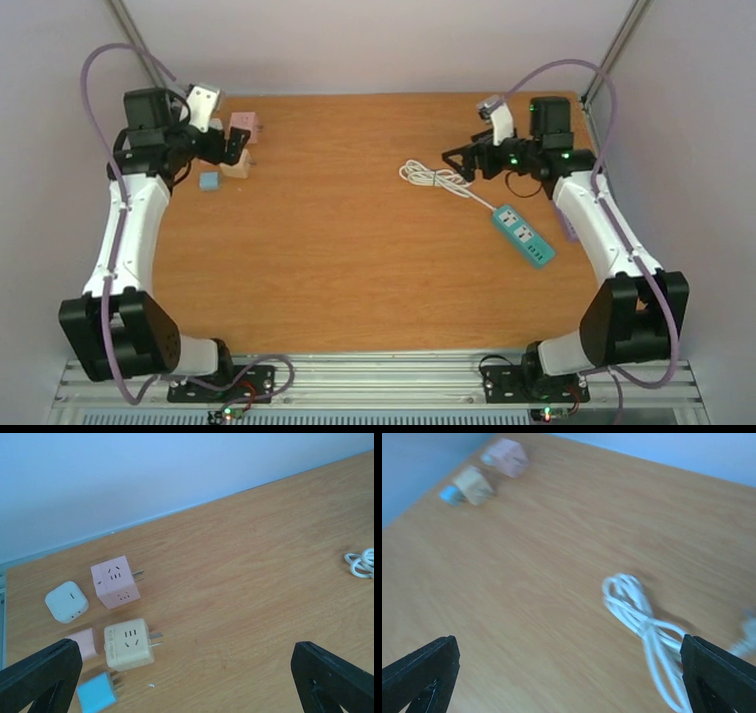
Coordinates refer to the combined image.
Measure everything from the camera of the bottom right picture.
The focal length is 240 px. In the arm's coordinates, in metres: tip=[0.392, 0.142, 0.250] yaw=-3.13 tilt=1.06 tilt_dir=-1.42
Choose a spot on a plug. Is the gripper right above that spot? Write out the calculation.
Plug: at (755, 630)
Spot straight below the gripper: (617, 701)
Offset right in the picture ~ 0.168 m
Offset up in the picture ~ 0.069 m
Picture right, in the arm's axes = (cos(yaw), sin(yaw)) = (cos(-3.13), sin(-3.13)) = (-1.000, -0.012)
Picture up, in the arm's axes = (-sin(yaw), cos(yaw)) = (0.012, -1.000)
Move = offset right * picture right + offset up * picture up = 0.168 * (-1.000, -0.012) + 0.069 * (0.012, -1.000) = (-0.167, -0.071) m
Goal = tip + move = (0.392, 0.142) + (-0.167, -0.071) = (0.225, 0.071) m
Length of the move = sqrt((-0.167)**2 + (-0.071)**2) = 0.181 m
Lined up (within 0.02 m)? 0.181 >= 0.02, so no
